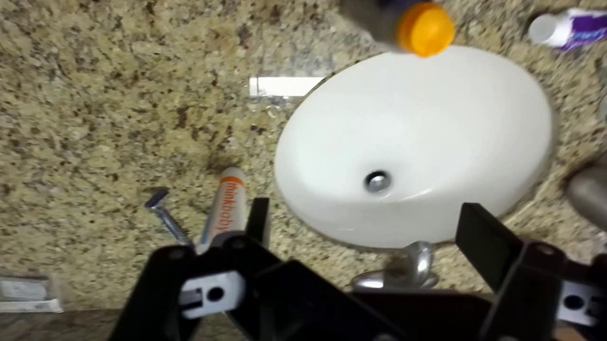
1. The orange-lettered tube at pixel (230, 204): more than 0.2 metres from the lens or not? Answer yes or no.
yes
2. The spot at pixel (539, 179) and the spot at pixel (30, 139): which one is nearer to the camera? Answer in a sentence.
Comparing the spot at pixel (539, 179) and the spot at pixel (30, 139), the smaller distance from the camera belongs to the spot at pixel (30, 139).
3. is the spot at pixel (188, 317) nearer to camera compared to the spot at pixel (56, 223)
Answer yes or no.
yes
